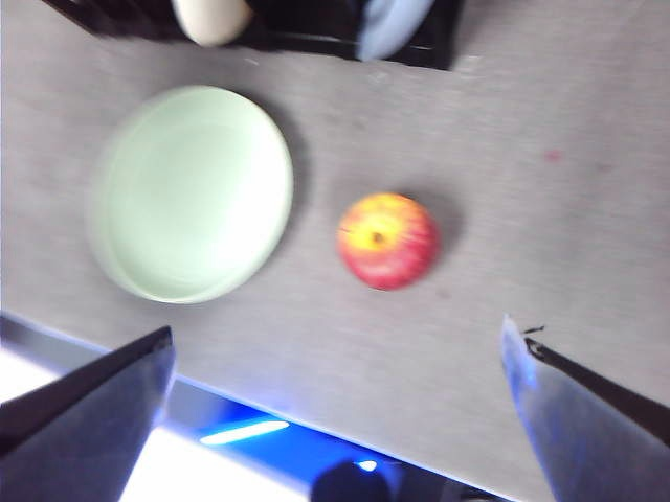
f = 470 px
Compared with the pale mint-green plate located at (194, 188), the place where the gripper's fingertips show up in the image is lower.
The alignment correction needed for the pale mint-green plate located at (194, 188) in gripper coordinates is 14 cm to the left and 4 cm down.
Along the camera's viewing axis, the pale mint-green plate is 45 cm out.
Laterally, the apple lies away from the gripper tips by 3 cm to the right.
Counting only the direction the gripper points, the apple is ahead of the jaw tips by 19 cm.
